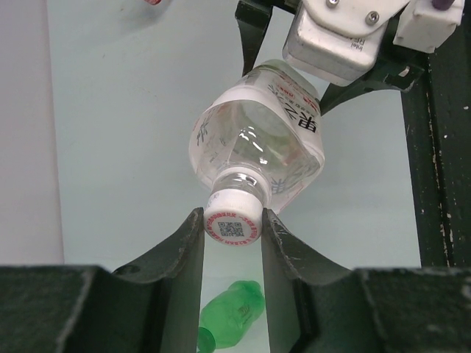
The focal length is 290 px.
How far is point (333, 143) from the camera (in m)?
0.404
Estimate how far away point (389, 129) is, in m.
0.374
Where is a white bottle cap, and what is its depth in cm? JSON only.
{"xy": [232, 212], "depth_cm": 13.6}
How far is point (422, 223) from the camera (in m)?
0.360
